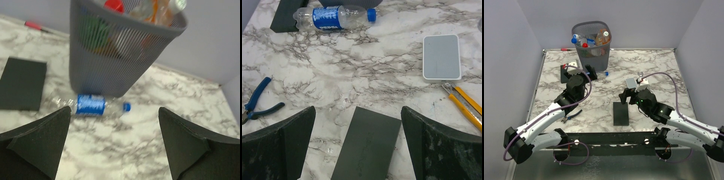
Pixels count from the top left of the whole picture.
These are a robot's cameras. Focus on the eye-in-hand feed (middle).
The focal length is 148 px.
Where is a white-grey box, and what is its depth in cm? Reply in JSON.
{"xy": [441, 57], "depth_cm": 30.0}
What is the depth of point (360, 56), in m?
0.380
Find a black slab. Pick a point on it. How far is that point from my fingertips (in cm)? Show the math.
Where the fingertips would meet: at (357, 110), depth ≈ 14.9 cm
Black slab: at (368, 146), depth ≈ 28.7 cm
Ahead = object depth − fingertip depth = 28.7 − 14.9 = 13.8 cm
Right of the fingertips ≈ 1.6 cm
Down from the fingertips ≈ 8.9 cm
Straight-line distance = √(ahead² + right² + down²) = √(13.8² + 1.6² + 8.9²) = 16.5 cm
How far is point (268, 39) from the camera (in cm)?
50.6
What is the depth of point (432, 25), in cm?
34.9
